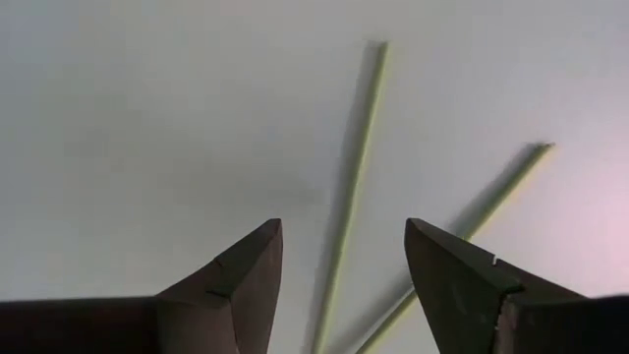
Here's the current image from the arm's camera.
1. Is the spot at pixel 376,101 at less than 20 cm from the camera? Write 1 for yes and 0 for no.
1
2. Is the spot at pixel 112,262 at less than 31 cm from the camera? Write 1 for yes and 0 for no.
1
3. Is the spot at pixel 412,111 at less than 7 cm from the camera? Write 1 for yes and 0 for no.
0
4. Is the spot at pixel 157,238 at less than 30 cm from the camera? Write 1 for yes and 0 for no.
1
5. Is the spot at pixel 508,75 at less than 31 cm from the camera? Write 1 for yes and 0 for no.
1
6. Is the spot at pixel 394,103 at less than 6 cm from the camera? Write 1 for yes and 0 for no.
0
